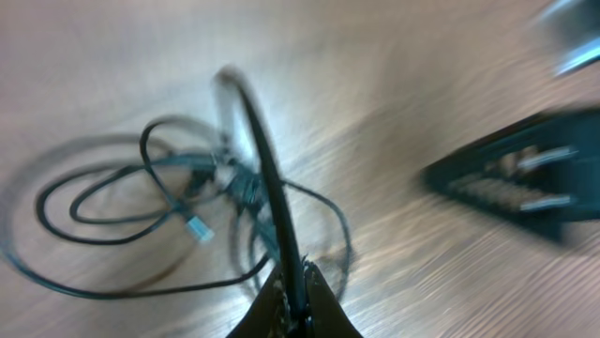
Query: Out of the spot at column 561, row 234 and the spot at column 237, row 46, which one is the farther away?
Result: The spot at column 237, row 46
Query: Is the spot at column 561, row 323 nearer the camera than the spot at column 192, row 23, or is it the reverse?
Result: The spot at column 192, row 23
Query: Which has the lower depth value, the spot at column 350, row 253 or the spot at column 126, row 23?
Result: The spot at column 126, row 23
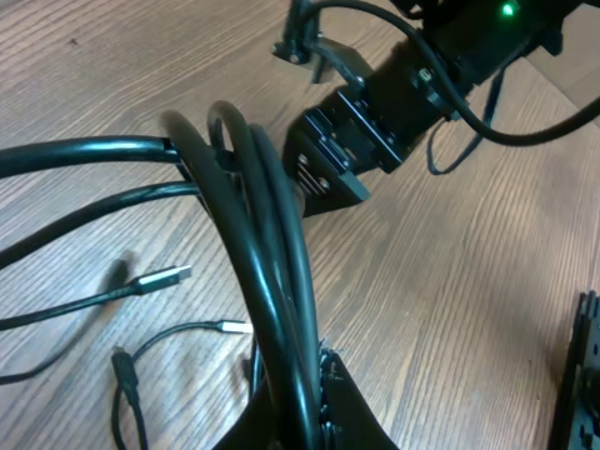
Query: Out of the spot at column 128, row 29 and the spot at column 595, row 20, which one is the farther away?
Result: The spot at column 595, row 20
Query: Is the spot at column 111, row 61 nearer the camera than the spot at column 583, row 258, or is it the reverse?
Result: The spot at column 111, row 61
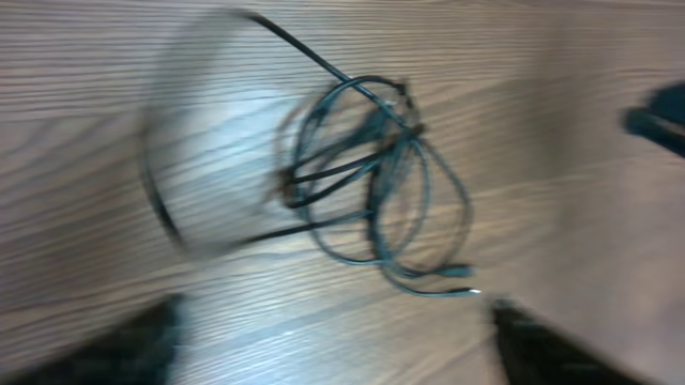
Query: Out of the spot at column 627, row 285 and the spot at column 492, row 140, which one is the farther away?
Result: The spot at column 627, row 285
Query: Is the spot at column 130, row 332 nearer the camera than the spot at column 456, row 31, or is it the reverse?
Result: The spot at column 130, row 332
